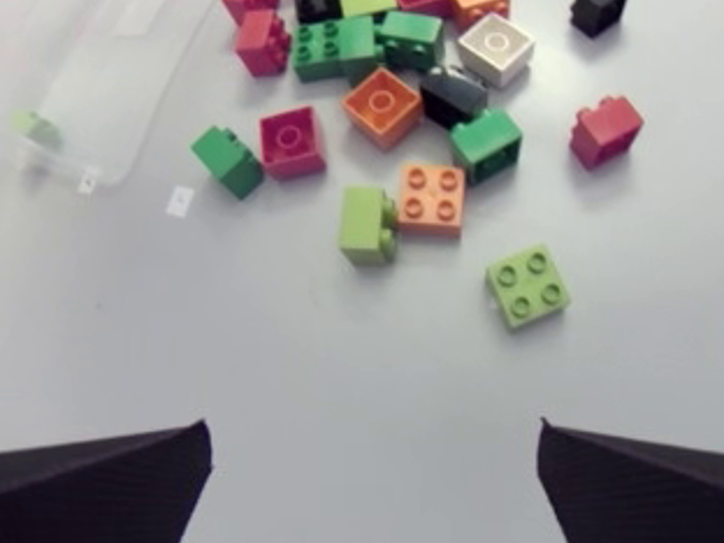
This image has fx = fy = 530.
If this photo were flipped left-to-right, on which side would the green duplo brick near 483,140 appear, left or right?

left

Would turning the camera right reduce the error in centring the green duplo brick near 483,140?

yes

